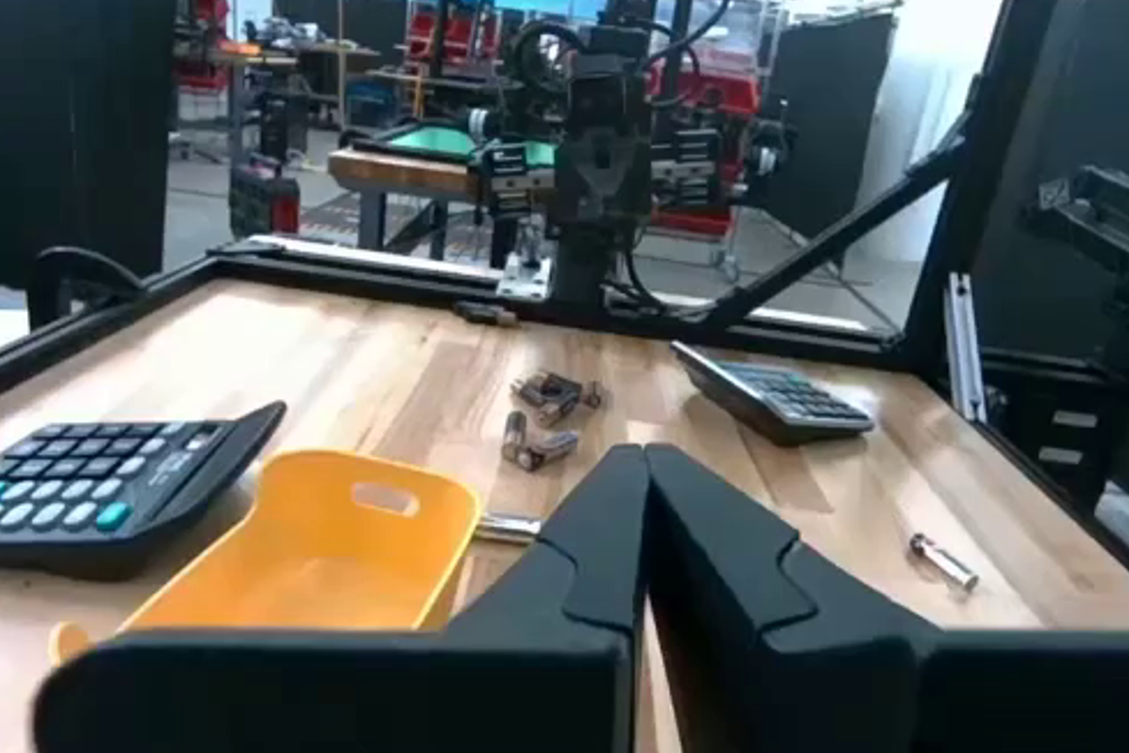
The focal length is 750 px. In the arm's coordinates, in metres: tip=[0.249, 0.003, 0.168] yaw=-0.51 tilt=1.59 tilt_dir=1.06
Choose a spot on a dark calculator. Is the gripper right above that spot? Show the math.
Dark calculator: pixel (72, 504)
Spot straight below the gripper: below the picture
Gap right in the picture ≈ -0.229 m
Gap up in the picture ≈ 0.202 m
Picture right, in the arm's axes = (cos(yaw), sin(yaw)) = (cos(-0.51), sin(-0.51)) = (0.873, -0.488)
Picture up, in the arm's axes = (-sin(yaw), cos(yaw)) = (0.488, 0.873)
Move = gap right × picture right + gap up × picture up = -0.229 × (0.873, -0.488) + 0.202 × (0.488, 0.873) = (-0.101, 0.288) m
New position = tip + move = (0.249, 0.003) + (-0.101, 0.288) = (0.148, 0.291) m
Distance to move = √((-0.101)² + 0.288²) = 0.305 m
Lined up (within 0.02 m)? 0.305 ≥ 0.02, so no
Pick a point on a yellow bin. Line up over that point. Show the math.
Yellow bin: pixel (338, 555)
Spot straight below the gripper: below the picture
Gap right in the picture ≈ -0.109 m
Gap up in the picture ≈ 0.213 m
Picture right, in the arm's axes = (cos(yaw), sin(yaw)) = (cos(-0.51), sin(-0.51)) = (0.873, -0.488)
Picture up, in the arm's axes = (-sin(yaw), cos(yaw)) = (0.488, 0.873)
Move = gap right × picture right + gap up × picture up = -0.109 × (0.873, -0.488) + 0.213 × (0.488, 0.873) = (0.009, 0.239) m
New position = tip + move = (0.249, 0.003) + (0.009, 0.239) = (0.258, 0.242) m
Distance to move = √(0.009² + 0.239²) = 0.239 m
Lined up before moving (within 0.02 m)? 0.239 ≥ 0.02, so no
